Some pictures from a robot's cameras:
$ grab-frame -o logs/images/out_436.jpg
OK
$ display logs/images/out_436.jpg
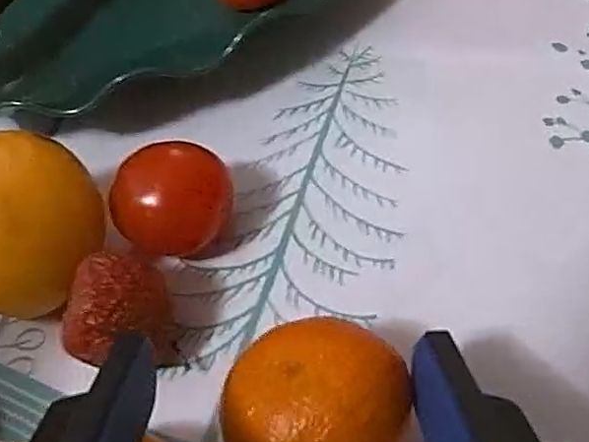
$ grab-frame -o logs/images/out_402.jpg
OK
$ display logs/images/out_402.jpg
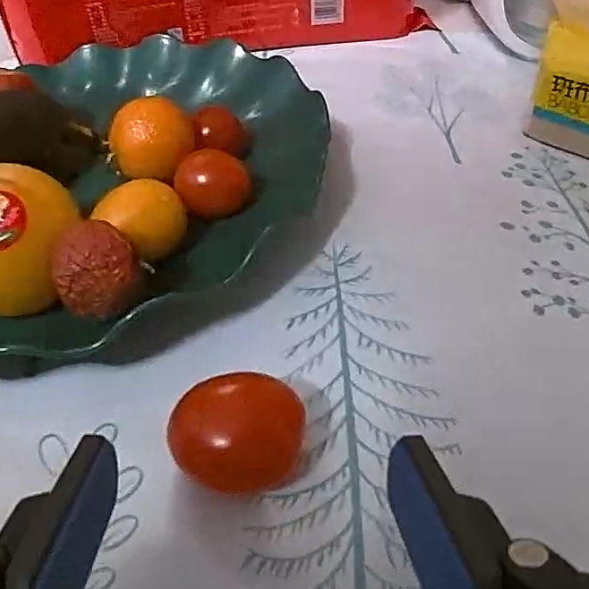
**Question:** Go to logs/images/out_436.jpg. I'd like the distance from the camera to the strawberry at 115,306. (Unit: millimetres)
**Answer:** It's about 140mm away.

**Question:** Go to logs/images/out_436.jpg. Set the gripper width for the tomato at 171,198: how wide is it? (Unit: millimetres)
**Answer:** I'd put it at 36mm.

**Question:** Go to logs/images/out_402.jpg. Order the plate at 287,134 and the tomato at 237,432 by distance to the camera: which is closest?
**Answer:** Pretty sure it's the tomato.

